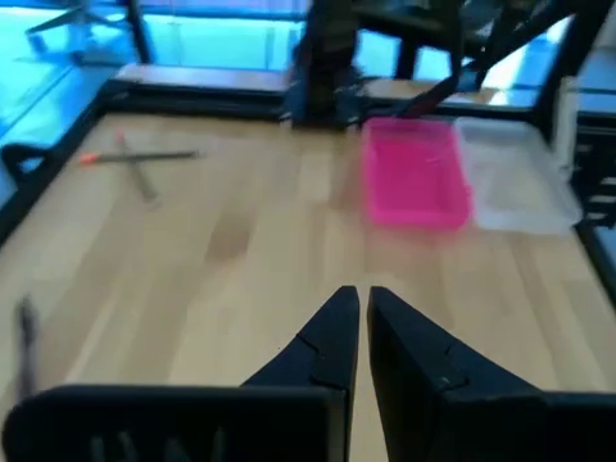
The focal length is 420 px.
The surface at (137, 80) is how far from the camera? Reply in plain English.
The camera sees the surface at (137, 80) at a depth of 75.9 centimeters.
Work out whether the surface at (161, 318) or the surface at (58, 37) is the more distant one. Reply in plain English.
Between the surface at (161, 318) and the surface at (58, 37), the one lying at greater depth is the surface at (58, 37).
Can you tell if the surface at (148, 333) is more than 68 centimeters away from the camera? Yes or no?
No.
